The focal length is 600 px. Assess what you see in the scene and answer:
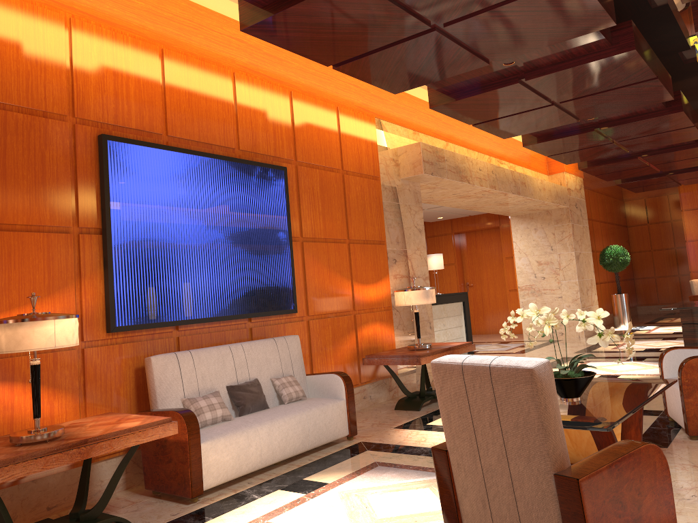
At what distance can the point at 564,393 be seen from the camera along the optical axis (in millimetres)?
3696

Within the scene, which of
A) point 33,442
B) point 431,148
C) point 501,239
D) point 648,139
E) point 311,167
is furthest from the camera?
point 501,239

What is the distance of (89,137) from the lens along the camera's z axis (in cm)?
441

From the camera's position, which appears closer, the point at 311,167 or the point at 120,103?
the point at 120,103

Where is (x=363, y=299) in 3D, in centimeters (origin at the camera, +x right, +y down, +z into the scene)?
(17, 72, 689)

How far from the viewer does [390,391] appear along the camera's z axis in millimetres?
7170

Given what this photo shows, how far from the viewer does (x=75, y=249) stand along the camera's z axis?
424cm

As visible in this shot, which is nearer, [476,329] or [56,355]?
[56,355]

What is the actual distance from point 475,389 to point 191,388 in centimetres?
276

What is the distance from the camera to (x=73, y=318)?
3.36m

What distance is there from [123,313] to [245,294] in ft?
4.02

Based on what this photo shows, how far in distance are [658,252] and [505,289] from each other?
593 cm

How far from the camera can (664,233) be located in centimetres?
1781

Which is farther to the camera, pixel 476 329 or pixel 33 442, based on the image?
pixel 476 329

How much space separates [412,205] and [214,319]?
12.6ft

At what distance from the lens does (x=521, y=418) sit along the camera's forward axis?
2178 millimetres

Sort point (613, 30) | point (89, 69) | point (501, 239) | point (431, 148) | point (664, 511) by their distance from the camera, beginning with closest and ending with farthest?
1. point (664, 511)
2. point (89, 69)
3. point (613, 30)
4. point (431, 148)
5. point (501, 239)

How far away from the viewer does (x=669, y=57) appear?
27.4 ft

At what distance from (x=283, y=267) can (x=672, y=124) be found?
6143 millimetres

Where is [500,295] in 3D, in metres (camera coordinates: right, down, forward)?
(3.84, 1.48, 15.30)

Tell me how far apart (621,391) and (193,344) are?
10.5ft

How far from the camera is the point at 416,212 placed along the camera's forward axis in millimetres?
8222

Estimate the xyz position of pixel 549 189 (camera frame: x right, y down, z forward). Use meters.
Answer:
(3.90, -0.93, 11.78)
